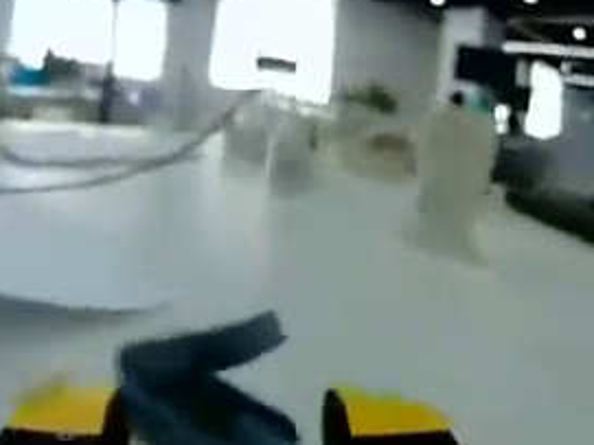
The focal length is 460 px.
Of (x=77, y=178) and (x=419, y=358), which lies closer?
(x=419, y=358)

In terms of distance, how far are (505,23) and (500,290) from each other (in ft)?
20.171

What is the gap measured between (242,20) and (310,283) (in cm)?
496.4

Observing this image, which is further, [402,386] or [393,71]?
[393,71]

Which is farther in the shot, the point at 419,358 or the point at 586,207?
the point at 586,207

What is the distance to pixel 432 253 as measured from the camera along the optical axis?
1.359ft

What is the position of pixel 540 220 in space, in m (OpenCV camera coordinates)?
(0.379, 0.004, 0.655)

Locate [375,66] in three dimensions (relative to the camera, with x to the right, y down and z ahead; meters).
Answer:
(1.056, -1.960, 5.711)

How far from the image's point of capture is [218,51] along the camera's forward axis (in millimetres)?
4639

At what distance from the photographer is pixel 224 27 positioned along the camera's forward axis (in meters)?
4.621

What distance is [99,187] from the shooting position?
452 mm

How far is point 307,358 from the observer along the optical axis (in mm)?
213

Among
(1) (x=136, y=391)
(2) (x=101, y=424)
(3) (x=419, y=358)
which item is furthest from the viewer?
(3) (x=419, y=358)

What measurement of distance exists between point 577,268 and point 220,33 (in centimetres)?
477.5

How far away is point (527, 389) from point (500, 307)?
108 mm

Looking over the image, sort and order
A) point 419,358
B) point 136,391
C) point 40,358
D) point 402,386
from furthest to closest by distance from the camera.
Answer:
point 419,358 > point 402,386 > point 40,358 > point 136,391

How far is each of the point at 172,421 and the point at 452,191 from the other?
0.351m

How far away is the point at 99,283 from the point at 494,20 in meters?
6.369

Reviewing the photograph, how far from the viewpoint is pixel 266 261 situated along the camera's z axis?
33.0 cm

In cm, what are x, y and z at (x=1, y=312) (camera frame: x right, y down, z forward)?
(-14.0, 4.7, 19.0)

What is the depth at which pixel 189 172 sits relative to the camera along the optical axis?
1.999 ft

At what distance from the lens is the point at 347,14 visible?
17.548 ft

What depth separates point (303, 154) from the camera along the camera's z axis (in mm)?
590
